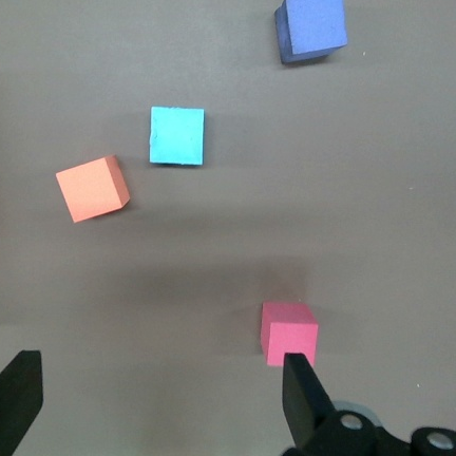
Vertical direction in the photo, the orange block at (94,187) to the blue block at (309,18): up.
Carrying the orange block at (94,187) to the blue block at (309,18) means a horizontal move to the right in the frame.
